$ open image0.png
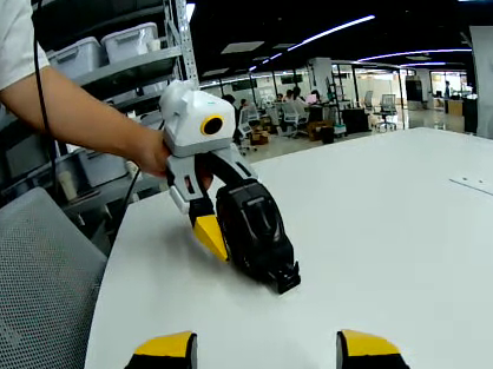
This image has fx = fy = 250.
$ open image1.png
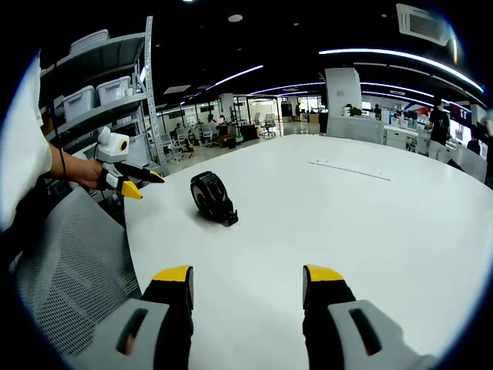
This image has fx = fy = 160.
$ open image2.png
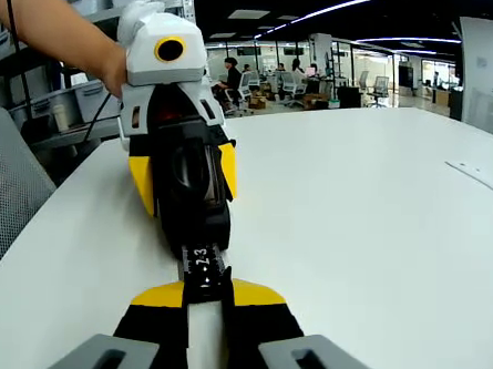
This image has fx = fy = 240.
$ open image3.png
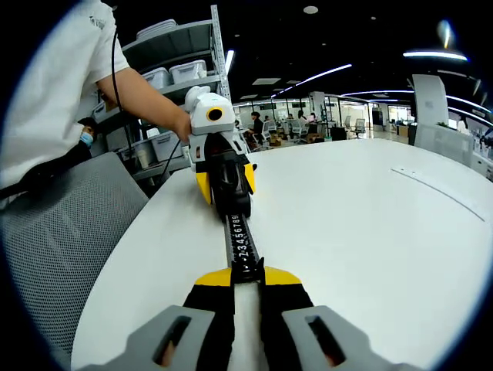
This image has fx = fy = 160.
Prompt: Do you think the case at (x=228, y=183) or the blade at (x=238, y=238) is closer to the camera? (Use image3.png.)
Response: The blade is closer.

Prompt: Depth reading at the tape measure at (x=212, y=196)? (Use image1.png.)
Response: Close to 278 mm.

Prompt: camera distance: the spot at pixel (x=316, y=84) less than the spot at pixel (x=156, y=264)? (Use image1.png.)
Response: no

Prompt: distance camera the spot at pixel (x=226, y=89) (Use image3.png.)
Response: Maybe 902 mm.

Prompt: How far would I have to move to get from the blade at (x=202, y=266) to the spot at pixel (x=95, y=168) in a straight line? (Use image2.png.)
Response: Close to 300 mm.

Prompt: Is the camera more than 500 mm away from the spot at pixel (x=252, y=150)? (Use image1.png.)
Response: yes

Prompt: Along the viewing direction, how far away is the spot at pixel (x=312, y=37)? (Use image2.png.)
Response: Looks like 4908 mm.

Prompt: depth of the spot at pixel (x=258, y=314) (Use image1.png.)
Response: Somewhere near 136 mm.

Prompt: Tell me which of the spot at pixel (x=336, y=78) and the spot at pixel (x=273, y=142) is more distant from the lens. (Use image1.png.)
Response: The farther one is the spot at pixel (x=336, y=78).

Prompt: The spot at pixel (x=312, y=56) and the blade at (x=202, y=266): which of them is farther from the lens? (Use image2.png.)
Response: I think the spot at pixel (x=312, y=56).

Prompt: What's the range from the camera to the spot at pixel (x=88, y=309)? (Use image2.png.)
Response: Somewhere near 102 mm.

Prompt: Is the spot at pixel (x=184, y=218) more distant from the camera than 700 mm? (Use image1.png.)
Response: no

